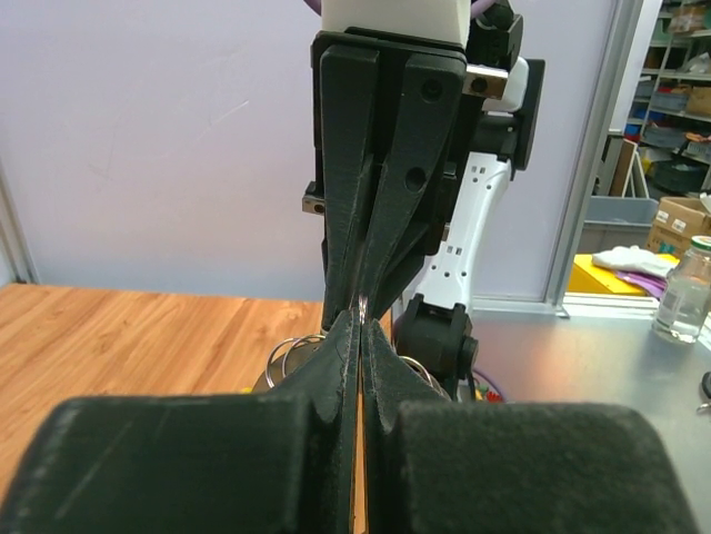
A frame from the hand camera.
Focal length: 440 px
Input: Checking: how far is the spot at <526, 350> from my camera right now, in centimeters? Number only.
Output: 67.1
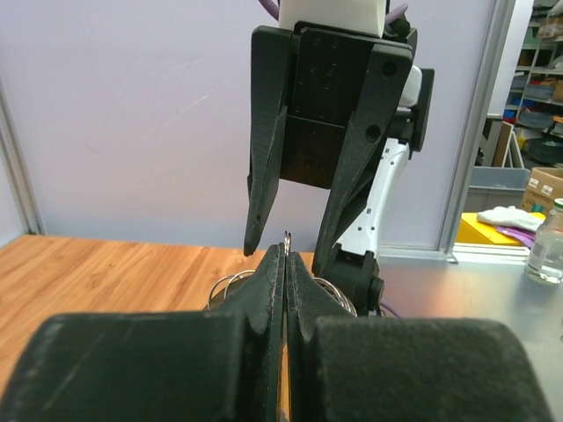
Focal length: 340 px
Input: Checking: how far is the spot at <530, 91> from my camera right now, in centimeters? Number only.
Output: 500.9
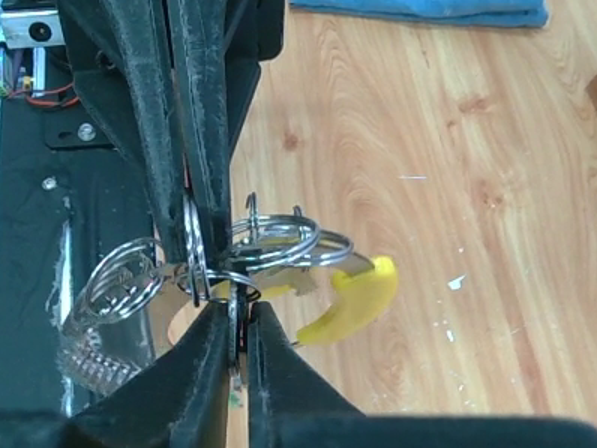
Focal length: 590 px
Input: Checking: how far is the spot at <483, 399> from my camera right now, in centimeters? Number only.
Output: 42.3
